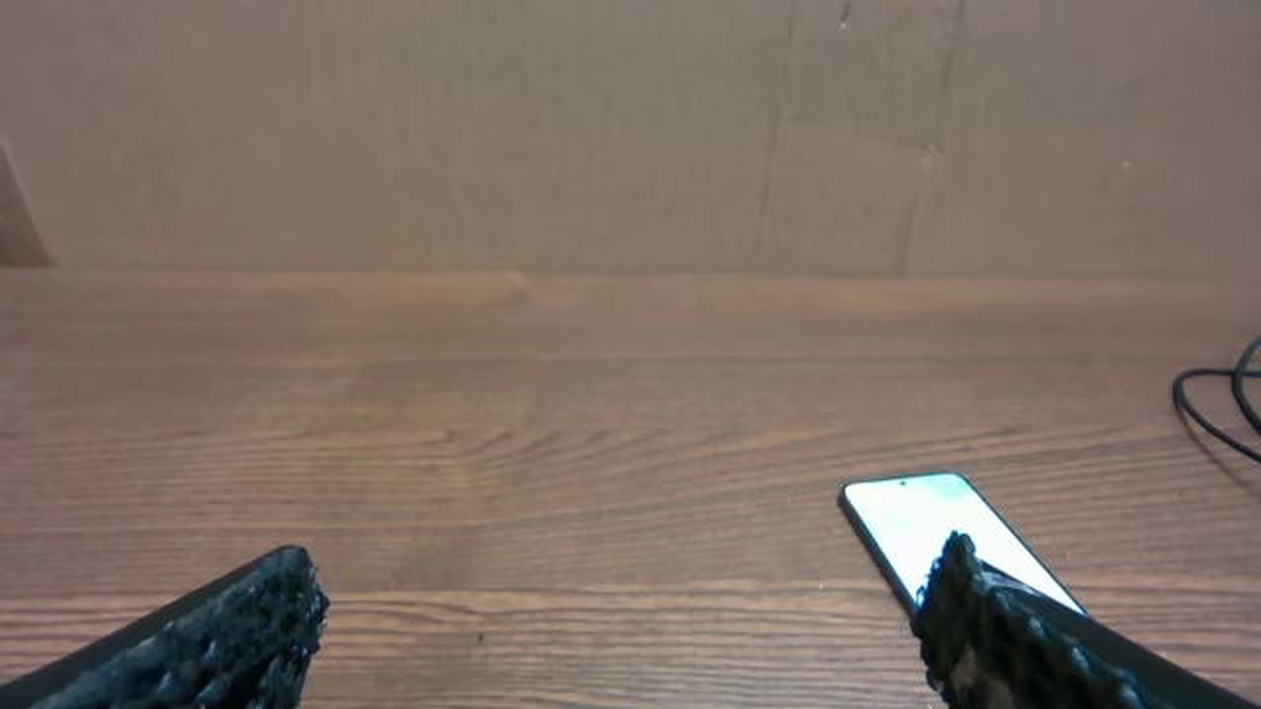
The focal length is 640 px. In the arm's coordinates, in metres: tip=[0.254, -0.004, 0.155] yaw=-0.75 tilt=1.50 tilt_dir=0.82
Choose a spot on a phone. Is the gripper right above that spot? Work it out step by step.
Phone: pixel (903, 511)
Where the gripper would land: below the picture
Offset right in the picture ≈ 0.152 m
Offset up in the picture ≈ 0.186 m
Picture right, in the arm's axes = (cos(yaw), sin(yaw)) = (cos(-0.75), sin(-0.75)) = (0.732, -0.682)
Picture up, in the arm's axes = (-sin(yaw), cos(yaw)) = (0.682, 0.732)
Move = offset right * picture right + offset up * picture up = 0.152 * (0.732, -0.682) + 0.186 * (0.682, 0.732) = (0.238, 0.032) m
Target = tip + move = (0.254, -0.004) + (0.238, 0.032) = (0.492, 0.028) m
Length of the move = sqrt(0.238^2 + 0.032^2) = 0.240 m
Lined up (within 0.02 m)? 0.240 >= 0.02, so no
